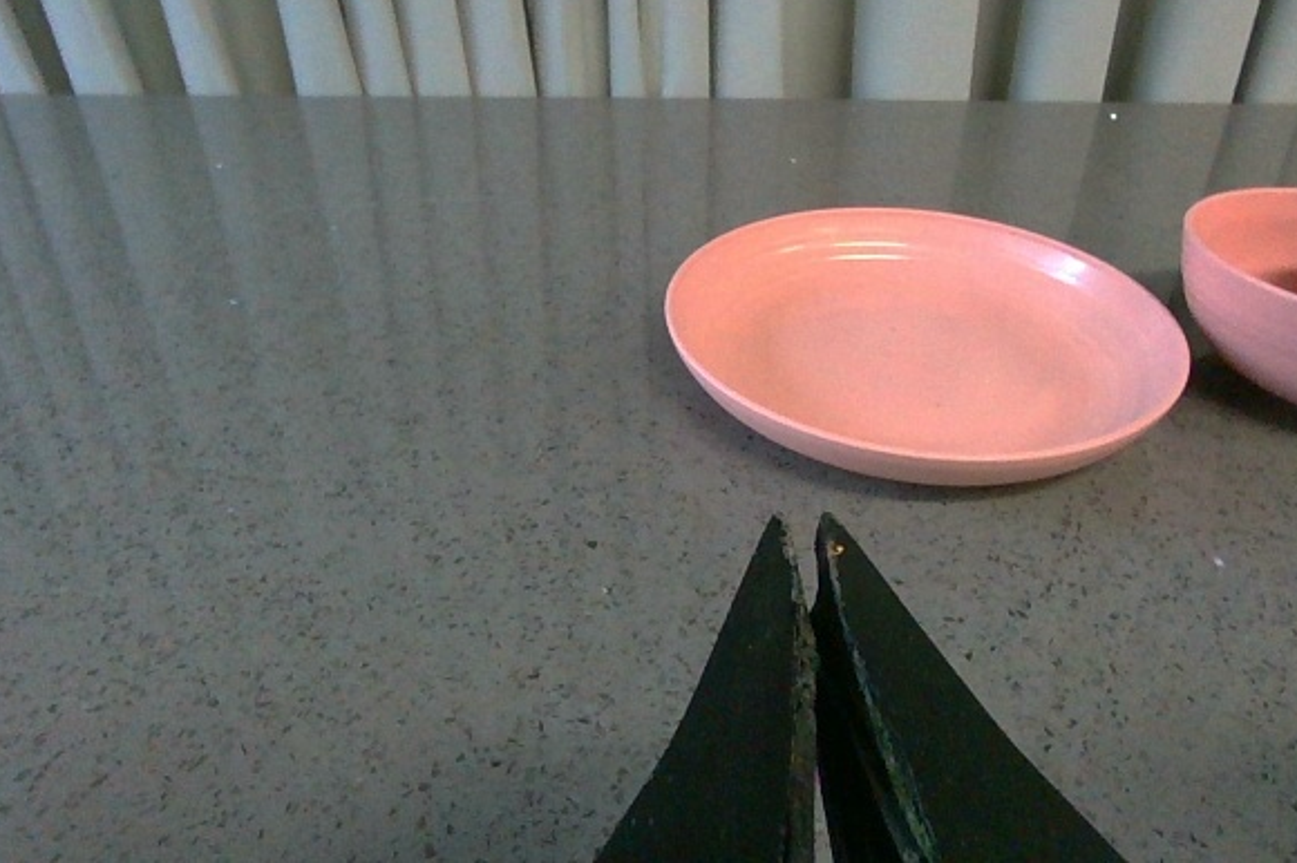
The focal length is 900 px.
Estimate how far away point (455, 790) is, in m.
0.198
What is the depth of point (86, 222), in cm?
48.9
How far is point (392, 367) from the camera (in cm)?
35.5
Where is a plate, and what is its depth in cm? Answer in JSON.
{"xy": [929, 340], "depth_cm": 36.5}
